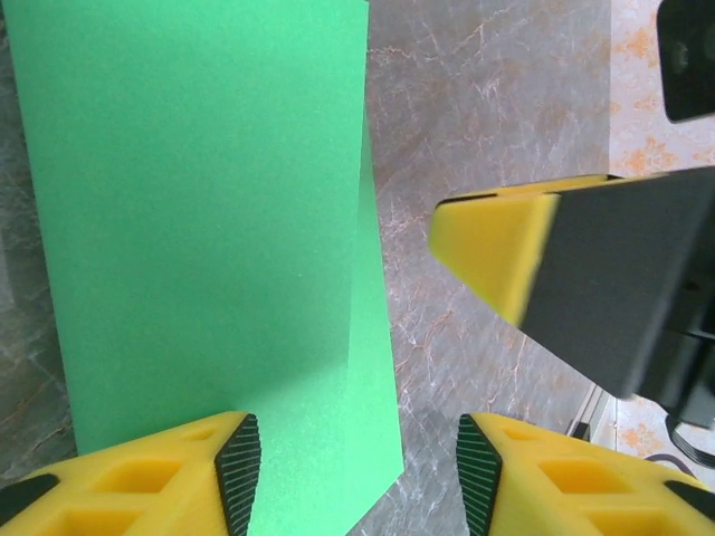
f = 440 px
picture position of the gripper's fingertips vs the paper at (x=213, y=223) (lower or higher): lower
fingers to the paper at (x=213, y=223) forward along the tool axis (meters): 0.014
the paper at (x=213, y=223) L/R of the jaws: left
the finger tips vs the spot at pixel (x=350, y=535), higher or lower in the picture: higher
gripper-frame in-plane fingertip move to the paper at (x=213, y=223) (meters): left: 0.029 / up: 0.042
